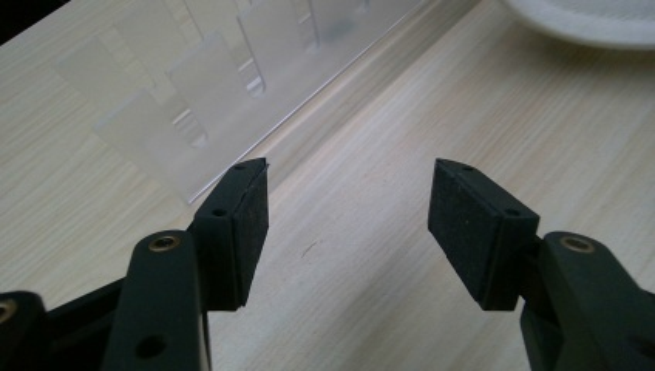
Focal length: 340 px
Input: am i right that the spot at x=420, y=56 is further from camera than the spot at x=254, y=214
Output: Yes.
Input: What is the depth value of the spot at x=504, y=291? Roughly is fine. Tell me briefly.
Output: Its depth is about 8 cm.
Input: So which is further, the spot at x=553, y=235 or the spot at x=175, y=108? Tell me briefly.
Output: The spot at x=175, y=108, by depth.
